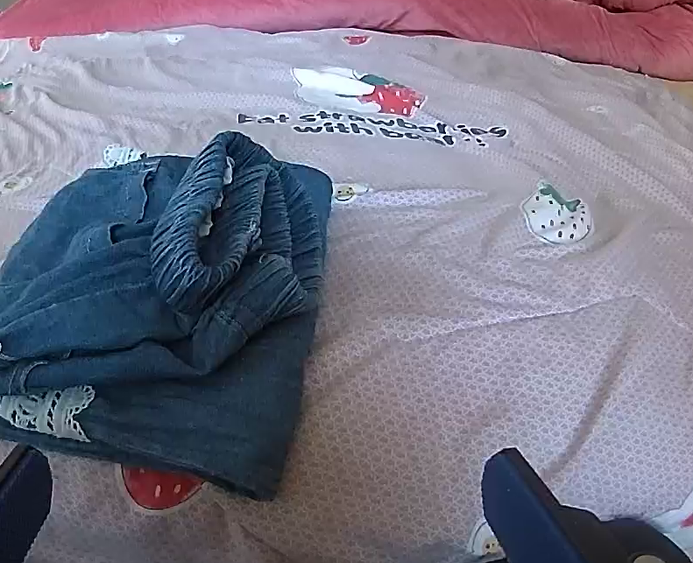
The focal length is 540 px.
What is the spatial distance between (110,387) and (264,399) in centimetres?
6.7

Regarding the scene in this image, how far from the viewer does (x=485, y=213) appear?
350mm

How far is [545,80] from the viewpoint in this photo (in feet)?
2.030

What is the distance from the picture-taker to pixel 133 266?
223 millimetres

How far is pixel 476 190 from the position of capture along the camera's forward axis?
0.384 meters

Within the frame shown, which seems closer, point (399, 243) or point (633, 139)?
point (399, 243)

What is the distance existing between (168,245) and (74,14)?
0.915m

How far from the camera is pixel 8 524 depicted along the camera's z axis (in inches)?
3.00

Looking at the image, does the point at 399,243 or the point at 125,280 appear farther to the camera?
the point at 399,243

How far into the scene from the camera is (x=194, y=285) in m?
0.207

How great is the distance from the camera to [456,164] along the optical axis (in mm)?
427

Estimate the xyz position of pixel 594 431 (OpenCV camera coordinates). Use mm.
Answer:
(117, 67, 224)

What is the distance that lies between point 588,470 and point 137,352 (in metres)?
0.203

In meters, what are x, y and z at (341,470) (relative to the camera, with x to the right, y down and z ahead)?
(-0.001, 0.080, 0.219)

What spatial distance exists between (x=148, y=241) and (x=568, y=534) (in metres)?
0.212

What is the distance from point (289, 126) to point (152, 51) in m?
0.389

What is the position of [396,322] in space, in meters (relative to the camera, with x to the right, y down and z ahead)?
(0.025, 0.020, 0.266)

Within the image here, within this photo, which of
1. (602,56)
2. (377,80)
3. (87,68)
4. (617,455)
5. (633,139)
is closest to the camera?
(617,455)

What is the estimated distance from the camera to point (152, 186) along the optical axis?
0.270 meters

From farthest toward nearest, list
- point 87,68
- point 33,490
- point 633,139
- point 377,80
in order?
point 87,68
point 377,80
point 633,139
point 33,490

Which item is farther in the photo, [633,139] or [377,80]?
[377,80]

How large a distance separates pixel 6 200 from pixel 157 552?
1.095 ft

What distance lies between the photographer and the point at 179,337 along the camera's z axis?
0.707 ft
